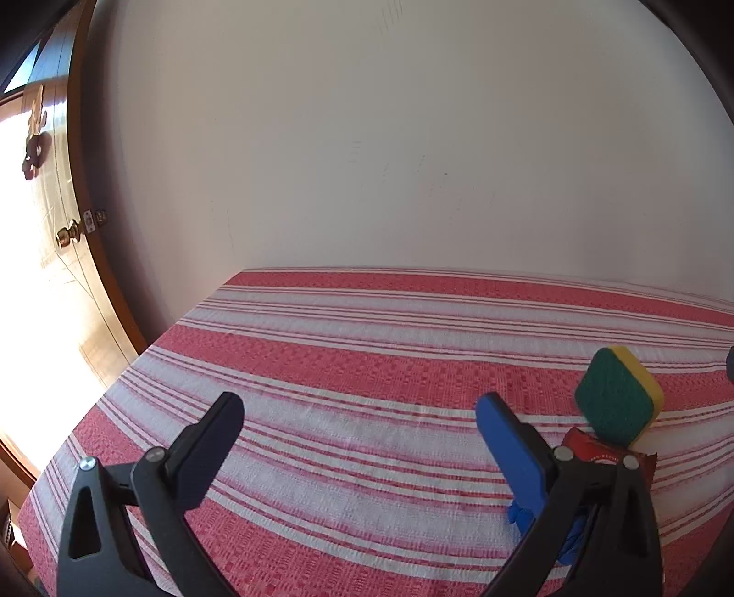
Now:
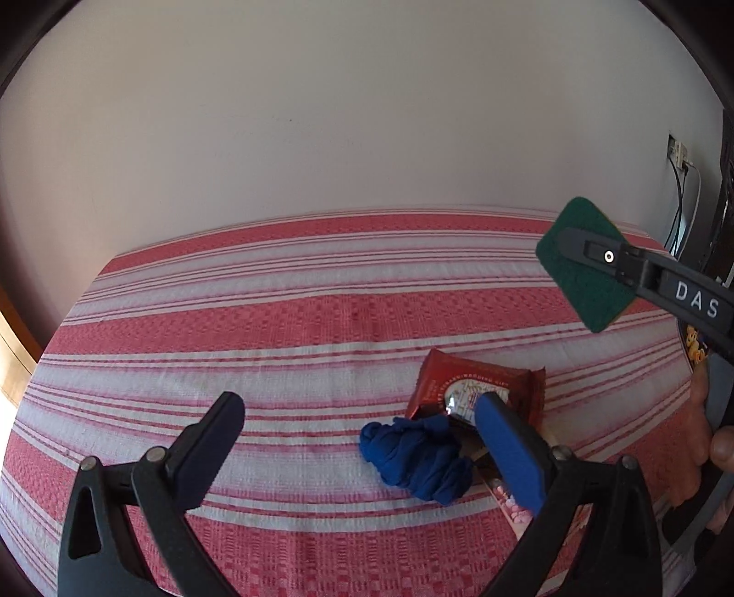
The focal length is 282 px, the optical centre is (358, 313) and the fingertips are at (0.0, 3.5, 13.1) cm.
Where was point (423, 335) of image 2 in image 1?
[564, 412]
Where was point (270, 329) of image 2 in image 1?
[429, 386]
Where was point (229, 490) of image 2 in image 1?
[373, 535]
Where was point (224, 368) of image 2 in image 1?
[380, 417]
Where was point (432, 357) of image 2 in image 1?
[571, 434]
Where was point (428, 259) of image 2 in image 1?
[567, 336]
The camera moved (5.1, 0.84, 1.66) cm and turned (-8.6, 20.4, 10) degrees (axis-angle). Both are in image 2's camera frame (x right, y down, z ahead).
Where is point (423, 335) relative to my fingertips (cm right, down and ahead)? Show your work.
Same point in image 1: (564, 412)
Lens distortion: too large to triangulate
Depth by eye ≈ 19.7 cm
Right of the camera = (x - centre x) × depth / focal length = (423 - 358) × 19.7 / 282 = 4.5 cm
Down from the camera = (y - centre y) × depth / focal length = (335 - 313) × 19.7 / 282 = 1.5 cm
Offset = (right, down, depth) - fingertips = (4.5, 1.5, 19.7) - (0.0, 3.5, 13.1) = (4.5, -2.0, 6.6) cm
Between the fingers? no
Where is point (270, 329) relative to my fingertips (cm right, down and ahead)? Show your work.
Same point in image 1: (429, 386)
Lens distortion: too large to triangulate
Depth by eye ≈ 20.8 cm
Right of the camera ≈ -6.7 cm
Down from the camera ≈ 1.3 cm
Offset = (right, down, depth) - fingertips = (-6.7, 1.3, 20.8) - (0.0, 3.5, 13.1) = (-6.7, -2.2, 7.7) cm
Between the fingers? no
